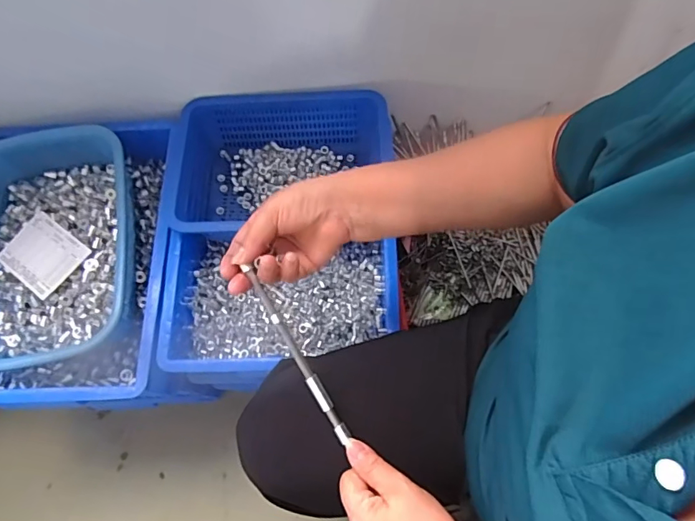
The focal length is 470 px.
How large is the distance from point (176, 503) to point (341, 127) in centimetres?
69.8

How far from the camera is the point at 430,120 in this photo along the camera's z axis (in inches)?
32.71

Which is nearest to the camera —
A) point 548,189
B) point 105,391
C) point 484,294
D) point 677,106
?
point 677,106

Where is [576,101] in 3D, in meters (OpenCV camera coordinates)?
(0.383, -0.265, 0.789)

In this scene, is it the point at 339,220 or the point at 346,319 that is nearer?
the point at 339,220

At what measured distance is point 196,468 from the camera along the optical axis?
0.842 m

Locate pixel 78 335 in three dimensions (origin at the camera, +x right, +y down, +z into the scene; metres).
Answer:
(-0.362, 0.101, 0.638)

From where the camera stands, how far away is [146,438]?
33.63 inches

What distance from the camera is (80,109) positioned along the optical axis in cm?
75.2

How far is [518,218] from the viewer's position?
42.0 centimetres

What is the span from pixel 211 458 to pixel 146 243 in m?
0.406

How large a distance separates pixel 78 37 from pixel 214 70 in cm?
18.0

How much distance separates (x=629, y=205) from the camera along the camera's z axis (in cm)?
21.5

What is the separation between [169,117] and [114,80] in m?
0.096

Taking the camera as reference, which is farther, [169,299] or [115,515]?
[115,515]

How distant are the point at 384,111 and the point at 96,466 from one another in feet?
2.586

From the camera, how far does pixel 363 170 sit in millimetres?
429

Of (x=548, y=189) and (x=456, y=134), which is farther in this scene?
(x=456, y=134)

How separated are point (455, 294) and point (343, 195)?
16.68 inches

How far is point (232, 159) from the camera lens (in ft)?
2.562

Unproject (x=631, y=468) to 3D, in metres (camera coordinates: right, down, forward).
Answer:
(0.122, 0.090, 0.204)

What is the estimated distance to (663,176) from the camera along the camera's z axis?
20.2cm

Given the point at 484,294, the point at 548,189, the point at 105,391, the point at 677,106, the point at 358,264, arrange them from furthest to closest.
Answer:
the point at 484,294
the point at 358,264
the point at 105,391
the point at 548,189
the point at 677,106
